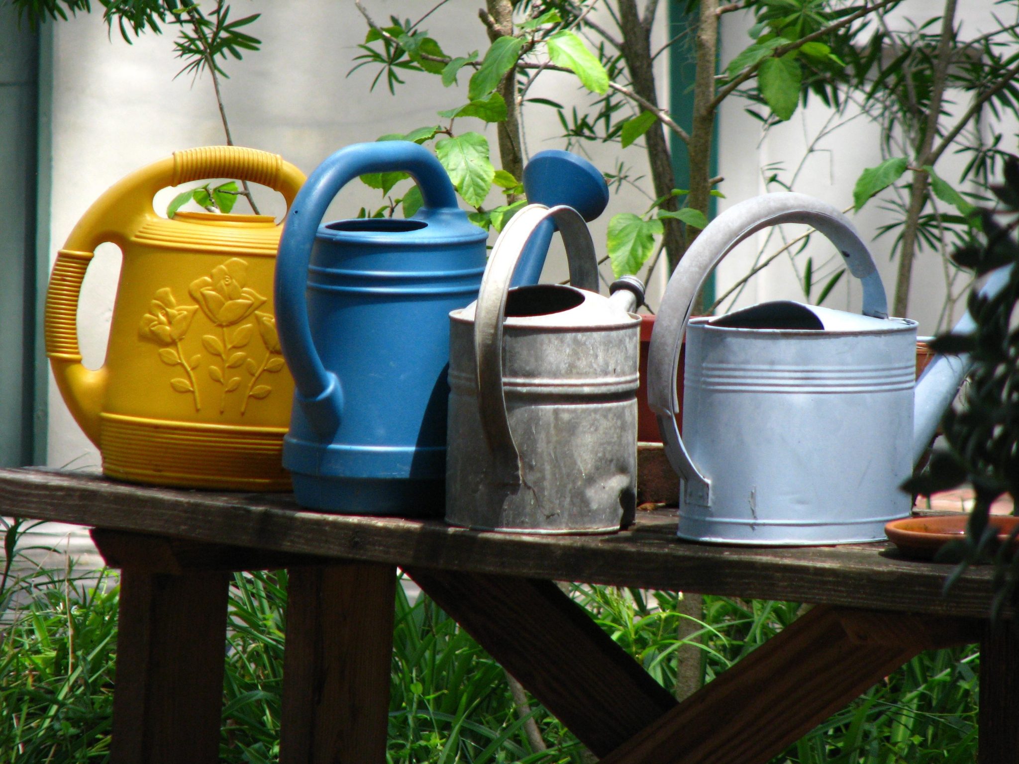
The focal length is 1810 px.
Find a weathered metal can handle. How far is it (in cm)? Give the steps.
Location: (696, 278)
Edge pixels: (650, 407), (815, 199)
Size in pixels = √((815 − 650)² + (407 − 199)²) = 265 px
Real size ≈ 24.0 cm
Depth = focal length × real size / size in pixels = 1810 × 24.0 / 265 = 163.9 cm
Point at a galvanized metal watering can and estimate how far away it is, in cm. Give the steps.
Location: (792, 398)
Edge pixels: (749, 200), (822, 542)
Size in pixels = √((822 − 749)² + (542 − 200)²) = 350 px
Real size ≈ 31.4 cm
Depth = focal length × real size / size in pixels = 1810 × 31.4 / 350 = 162.4 cm
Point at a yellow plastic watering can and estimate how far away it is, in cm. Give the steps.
Location: (180, 332)
Edge pixels: (180, 152), (183, 485)
Size in pixels = √((183 − 180)² + (485 − 152)²) = 333 px
Real size ≈ 34.6 cm
Depth = focal length × real size / size in pixels = 1810 × 34.6 / 333 = 188.1 cm
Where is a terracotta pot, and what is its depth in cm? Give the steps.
Location: (642, 406)
Edge pixels: (651, 316), (652, 442)
Size in pixels = √((652 − 651)² + (442 − 316)²) = 126 px
Real size ≈ 13.2 cm
Depth = focal length × real size / size in pixels = 1810 × 13.2 / 126 = 189.6 cm
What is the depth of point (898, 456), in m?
1.645
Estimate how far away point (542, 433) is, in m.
1.647
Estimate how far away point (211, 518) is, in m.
1.797
